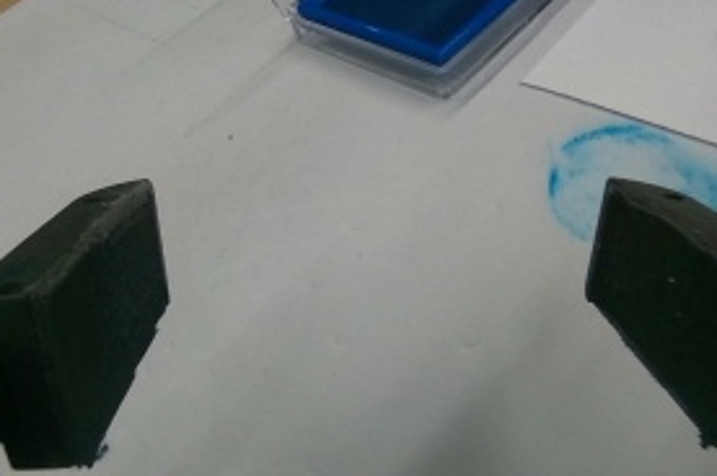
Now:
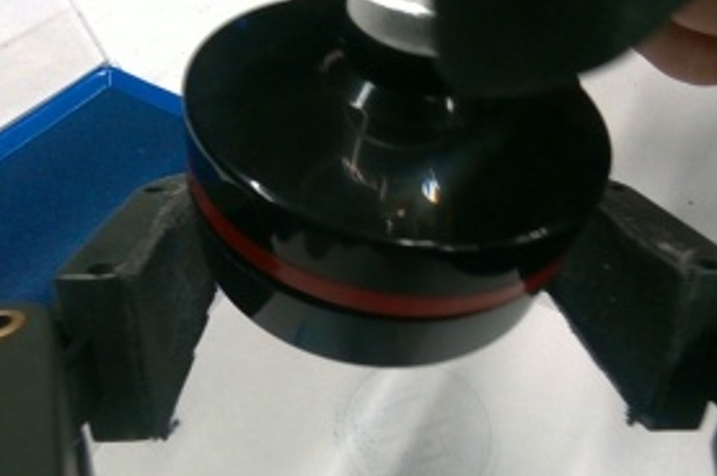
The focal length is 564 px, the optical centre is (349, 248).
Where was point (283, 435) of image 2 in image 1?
[672, 59]
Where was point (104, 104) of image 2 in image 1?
out of view
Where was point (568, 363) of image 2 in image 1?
out of view
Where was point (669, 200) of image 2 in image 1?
out of view
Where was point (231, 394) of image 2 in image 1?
[623, 41]
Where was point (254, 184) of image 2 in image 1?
out of view
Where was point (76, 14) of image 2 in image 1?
out of view
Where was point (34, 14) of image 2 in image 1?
out of view
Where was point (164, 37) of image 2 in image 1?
out of view
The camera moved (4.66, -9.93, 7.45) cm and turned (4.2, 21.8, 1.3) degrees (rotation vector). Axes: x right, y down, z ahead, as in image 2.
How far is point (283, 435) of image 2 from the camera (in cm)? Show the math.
In image 1: (672, 59)
Lens distortion: small
Corrected for the turn = (672, 59) rotated by (-4.2, -21.8, -1.3) degrees = (422, 120)
Disparity in y = 120 - 435 = -315 px
Pixels from centre = 120 - 248 = -128 px
Depth = (focal length × move down - pixels from centre × move ahead) / disparity = (564 × (-9.93) - (-128) × 7.45) / (-315) = (-5600.52 - (-953.6)) / (-315) = -4646.92 / (-315) = 14.8 cm
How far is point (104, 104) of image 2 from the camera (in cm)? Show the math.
In image 1: out of view, so can't triangulate
Depth by eye ≈ 20.7 cm
